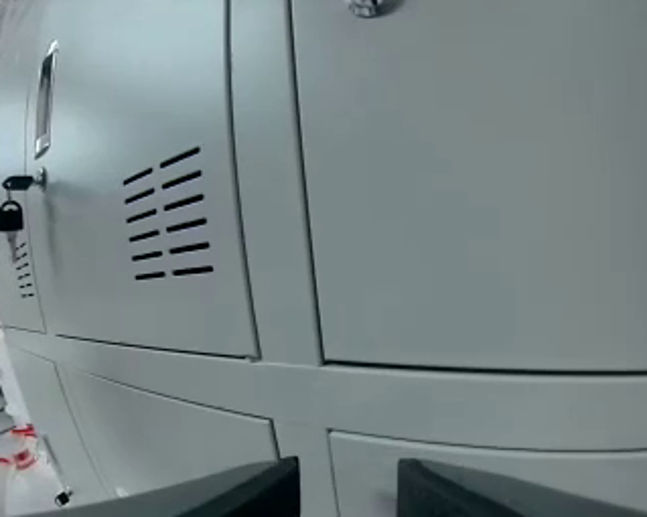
1. Looking at this photo, what's the depth of the point at (528, 386)? Reply in plain English.
Around 8.8 cm.
2. Estimate the camera's range to the point at (542, 74). Reply in plain English.
It's 8.2 cm away.
3. Taking depth into account, what's the distance between the point at (92, 301) and the point at (209, 173)? Reply in plain English.
approx 15.2 cm
4. how much deeper in the frame is the point at (92, 301) than the point at (581, 250)
Reply in plain English.
Close to 12.1 cm.
5. What's the distance from my viewpoint to the point at (76, 325)? Reply in plain English.
That's 22.1 cm.
6. The point at (410, 61) vs the point at (209, 173): is the first one farther from the camera?
no
